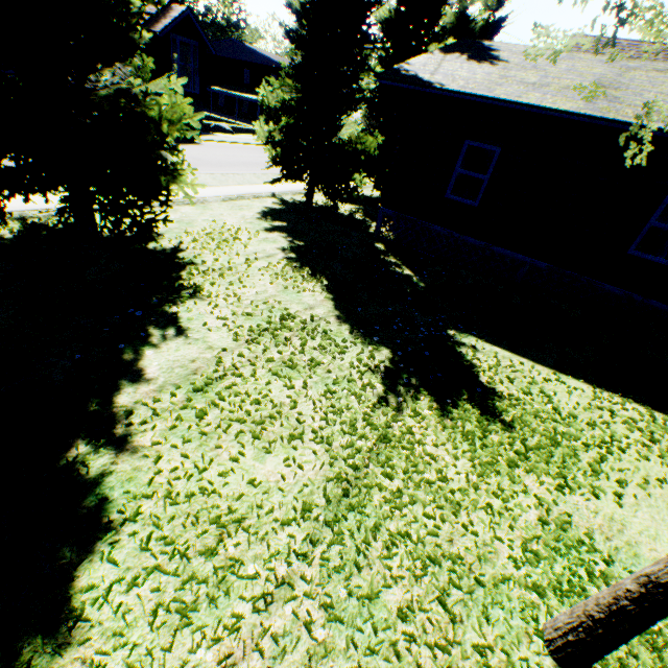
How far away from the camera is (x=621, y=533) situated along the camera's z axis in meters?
3.96

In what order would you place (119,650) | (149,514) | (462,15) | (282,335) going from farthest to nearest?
(462,15) > (282,335) > (149,514) > (119,650)

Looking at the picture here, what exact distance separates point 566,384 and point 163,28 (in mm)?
33925

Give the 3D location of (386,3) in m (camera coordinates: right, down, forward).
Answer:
(1.66, -10.39, 10.50)

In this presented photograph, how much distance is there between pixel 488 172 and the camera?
9617 mm

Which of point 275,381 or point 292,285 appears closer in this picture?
point 275,381

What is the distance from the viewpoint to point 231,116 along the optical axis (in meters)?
50.5

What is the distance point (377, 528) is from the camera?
3.39m

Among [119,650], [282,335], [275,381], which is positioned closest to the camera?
[119,650]

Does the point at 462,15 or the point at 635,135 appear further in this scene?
the point at 462,15

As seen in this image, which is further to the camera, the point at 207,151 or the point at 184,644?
the point at 207,151

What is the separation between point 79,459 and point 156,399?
38.0 inches

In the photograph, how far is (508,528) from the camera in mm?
3729

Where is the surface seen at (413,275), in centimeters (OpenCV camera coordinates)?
(233, -172, 974)

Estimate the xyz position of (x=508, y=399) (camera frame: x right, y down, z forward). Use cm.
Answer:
(297, 111, 567)

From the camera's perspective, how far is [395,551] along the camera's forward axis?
126 inches

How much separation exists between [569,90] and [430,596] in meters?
11.2

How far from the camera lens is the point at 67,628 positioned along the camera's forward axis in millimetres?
2355

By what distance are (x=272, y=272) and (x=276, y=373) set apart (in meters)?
3.55

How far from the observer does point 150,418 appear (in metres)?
3.98

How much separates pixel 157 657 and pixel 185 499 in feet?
3.70

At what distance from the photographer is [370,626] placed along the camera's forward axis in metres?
2.75

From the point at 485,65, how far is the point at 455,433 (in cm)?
1116
